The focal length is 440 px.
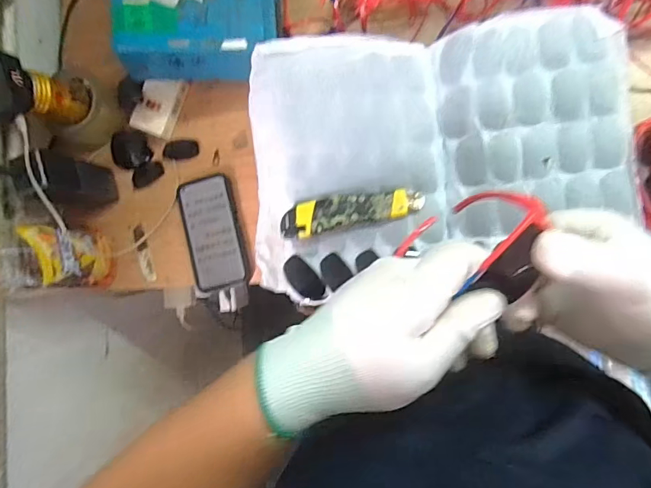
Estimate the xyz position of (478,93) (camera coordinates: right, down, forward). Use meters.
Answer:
(0.169, -0.165, 0.465)

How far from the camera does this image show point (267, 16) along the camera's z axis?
22.16 inches

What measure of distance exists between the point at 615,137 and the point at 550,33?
132 millimetres

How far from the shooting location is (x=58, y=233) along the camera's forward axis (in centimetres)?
59.0

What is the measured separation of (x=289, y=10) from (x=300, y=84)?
223 millimetres

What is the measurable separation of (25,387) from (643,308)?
723 millimetres

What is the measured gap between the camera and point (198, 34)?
0.548m

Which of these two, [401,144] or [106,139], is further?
[106,139]

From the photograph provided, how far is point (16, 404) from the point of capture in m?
0.616

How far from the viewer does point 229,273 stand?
25.13 inches

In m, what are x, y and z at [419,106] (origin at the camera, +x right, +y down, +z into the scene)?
(0.107, -0.155, 0.483)

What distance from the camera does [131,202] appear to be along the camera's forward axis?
695 mm

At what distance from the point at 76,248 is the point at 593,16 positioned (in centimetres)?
68.3

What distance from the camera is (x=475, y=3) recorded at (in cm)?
58.0

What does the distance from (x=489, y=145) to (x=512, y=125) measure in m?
0.032

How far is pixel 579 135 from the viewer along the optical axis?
0.445 m

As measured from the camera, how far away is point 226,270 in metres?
0.638

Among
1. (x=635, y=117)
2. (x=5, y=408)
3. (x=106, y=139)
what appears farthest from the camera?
(x=106, y=139)

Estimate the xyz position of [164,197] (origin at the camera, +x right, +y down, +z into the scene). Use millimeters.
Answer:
(-237, -70, 681)

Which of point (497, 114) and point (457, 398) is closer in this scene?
point (457, 398)

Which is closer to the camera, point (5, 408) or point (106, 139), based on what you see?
point (5, 408)

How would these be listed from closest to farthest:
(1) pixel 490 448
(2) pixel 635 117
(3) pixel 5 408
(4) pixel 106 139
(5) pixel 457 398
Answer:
(1) pixel 490 448, (5) pixel 457 398, (2) pixel 635 117, (3) pixel 5 408, (4) pixel 106 139

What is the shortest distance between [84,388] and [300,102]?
23.71 inches
